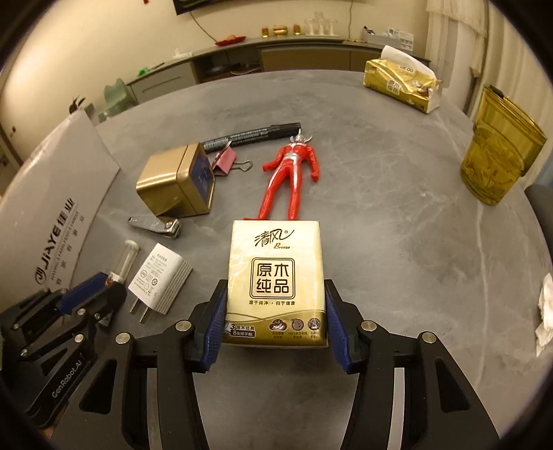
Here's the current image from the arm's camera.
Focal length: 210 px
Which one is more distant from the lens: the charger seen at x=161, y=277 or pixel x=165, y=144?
Pixel x=165, y=144

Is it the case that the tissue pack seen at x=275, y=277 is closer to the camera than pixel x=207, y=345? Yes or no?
No

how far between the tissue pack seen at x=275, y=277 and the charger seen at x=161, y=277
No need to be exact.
Approx. 8 centimetres

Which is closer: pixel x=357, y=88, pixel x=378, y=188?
Pixel x=378, y=188

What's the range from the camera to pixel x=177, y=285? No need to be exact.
Approx. 14 centimetres

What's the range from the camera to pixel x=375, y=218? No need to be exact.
Approx. 15 centimetres

